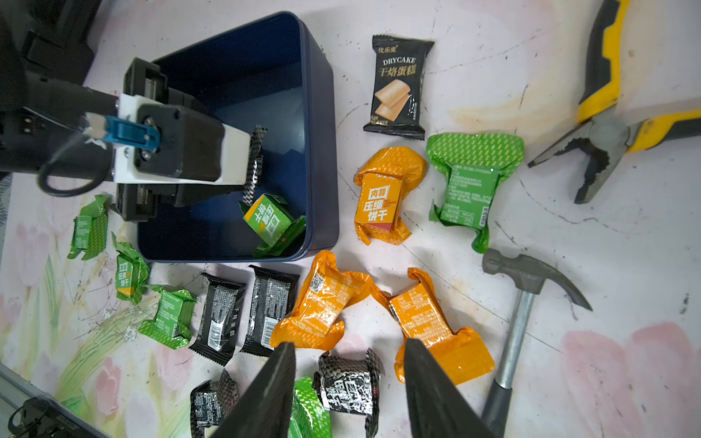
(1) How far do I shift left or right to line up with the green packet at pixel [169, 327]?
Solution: Roughly 19.7 cm to the left.
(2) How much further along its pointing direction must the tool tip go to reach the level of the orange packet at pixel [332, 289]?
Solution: 9.3 cm forward.
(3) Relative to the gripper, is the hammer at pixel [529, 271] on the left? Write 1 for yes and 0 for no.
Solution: 0
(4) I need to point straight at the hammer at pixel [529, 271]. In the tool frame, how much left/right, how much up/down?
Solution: The alignment correction needed for the hammer at pixel [529, 271] in the gripper's frame is 12.5 cm to the right and 2.0 cm down.
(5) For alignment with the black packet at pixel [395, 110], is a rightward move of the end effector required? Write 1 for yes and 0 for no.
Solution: 1
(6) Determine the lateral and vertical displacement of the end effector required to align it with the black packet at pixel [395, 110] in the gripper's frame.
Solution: To center the black packet at pixel [395, 110] on the tool axis, the gripper moves 3.9 cm to the right and 6.9 cm up.
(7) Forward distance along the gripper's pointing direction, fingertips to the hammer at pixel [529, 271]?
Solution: The hammer at pixel [529, 271] is 7.4 cm ahead.
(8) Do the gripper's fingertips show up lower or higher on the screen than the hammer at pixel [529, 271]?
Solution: In the image, the gripper's fingertips appear lower than the hammer at pixel [529, 271].
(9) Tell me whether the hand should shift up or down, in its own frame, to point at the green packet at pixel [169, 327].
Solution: In the gripper's own frame, the vertical direction toward the green packet at pixel [169, 327] is down.
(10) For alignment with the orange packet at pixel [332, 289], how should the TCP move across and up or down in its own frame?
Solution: Move the gripper 1.3 cm to the left and 5.3 cm down.
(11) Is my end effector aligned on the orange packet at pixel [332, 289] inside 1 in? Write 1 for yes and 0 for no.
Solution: 0
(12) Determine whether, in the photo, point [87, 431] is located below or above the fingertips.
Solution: In the photo, point [87, 431] is below the fingertips.
